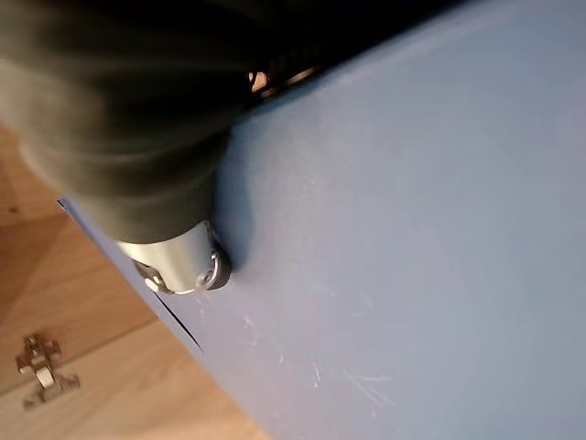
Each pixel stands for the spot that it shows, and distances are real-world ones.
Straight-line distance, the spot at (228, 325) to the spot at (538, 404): 4.4 inches.
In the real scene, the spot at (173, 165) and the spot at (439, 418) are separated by 3.7 inches, point to point.
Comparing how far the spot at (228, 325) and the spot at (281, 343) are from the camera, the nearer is the spot at (281, 343).
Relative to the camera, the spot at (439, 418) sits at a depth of 3.1 inches.
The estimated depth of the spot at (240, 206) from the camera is 3.2 inches.
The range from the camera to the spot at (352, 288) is 2.8 inches.
